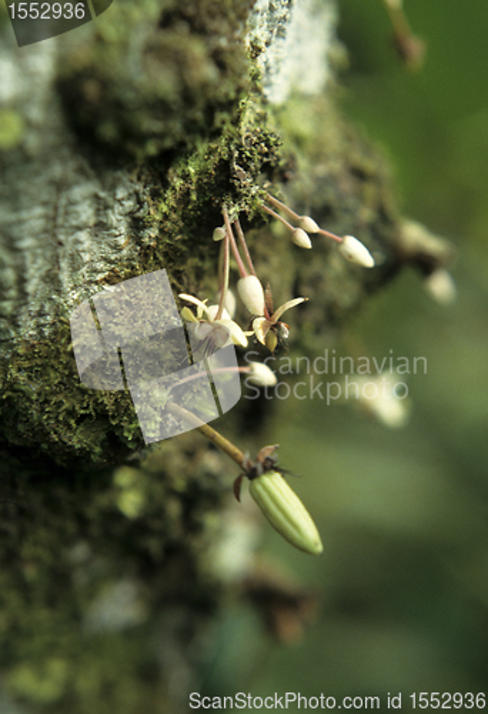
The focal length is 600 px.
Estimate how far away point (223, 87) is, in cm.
7.7
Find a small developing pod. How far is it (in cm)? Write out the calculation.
Pixel: (286, 511)
Edge pixels: (257, 476), (318, 554)
Apparent size = sqrt((318 - 257)^2 + (554 - 476)^2) = 99 px
Real size ≈ 1.5 cm
Depth = focal length * real size / apparent size = 600 * 1.5 / 99 = 9.1 cm
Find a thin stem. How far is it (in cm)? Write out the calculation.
Pixel: (223, 276)
Edge pixels: (219, 319), (226, 232)
Apparent size = sqrt((226 - 219)^2 + (319 - 232)^2) = 87 px
Real size ≈ 1.5 cm
Depth = focal length * real size / apparent size = 600 * 1.5 / 87 = 10.3 cm
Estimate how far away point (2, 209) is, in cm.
7.4
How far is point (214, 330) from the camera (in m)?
0.093
